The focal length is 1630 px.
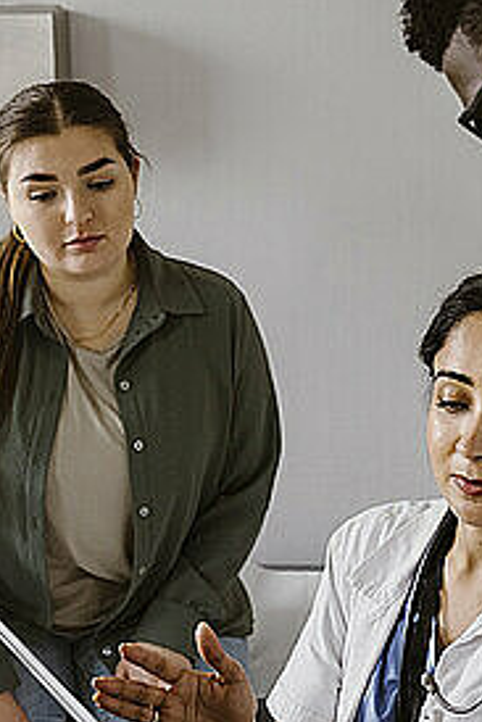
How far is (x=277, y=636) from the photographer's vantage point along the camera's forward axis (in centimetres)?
262

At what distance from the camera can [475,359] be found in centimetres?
157

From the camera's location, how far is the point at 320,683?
63.6 inches

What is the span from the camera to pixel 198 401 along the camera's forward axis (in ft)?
6.86

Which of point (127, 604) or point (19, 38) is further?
point (19, 38)

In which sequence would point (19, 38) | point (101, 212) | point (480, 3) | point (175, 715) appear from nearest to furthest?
point (480, 3)
point (175, 715)
point (101, 212)
point (19, 38)

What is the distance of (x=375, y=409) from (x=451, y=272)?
27cm

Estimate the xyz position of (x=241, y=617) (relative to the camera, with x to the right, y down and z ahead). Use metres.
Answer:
(0.00, 0.34, 2.15)

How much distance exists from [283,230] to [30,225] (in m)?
0.85

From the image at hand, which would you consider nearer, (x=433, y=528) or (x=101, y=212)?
(x=433, y=528)

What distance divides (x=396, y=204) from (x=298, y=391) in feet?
1.19

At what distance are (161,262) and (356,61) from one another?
31.0 inches

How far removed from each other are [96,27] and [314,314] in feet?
1.99

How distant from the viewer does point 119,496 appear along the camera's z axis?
2.08 meters

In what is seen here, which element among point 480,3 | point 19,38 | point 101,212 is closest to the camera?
point 480,3

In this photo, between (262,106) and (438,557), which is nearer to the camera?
(438,557)

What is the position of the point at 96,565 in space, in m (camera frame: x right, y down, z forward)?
(-0.18, 0.26, 2.09)

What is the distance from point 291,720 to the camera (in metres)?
1.62

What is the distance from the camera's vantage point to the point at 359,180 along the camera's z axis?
2779mm

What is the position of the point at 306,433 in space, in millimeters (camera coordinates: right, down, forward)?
(115, 126, 2847)

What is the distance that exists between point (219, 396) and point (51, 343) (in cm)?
22

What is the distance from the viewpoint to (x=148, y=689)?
1.38m

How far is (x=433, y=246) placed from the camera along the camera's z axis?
2775 millimetres
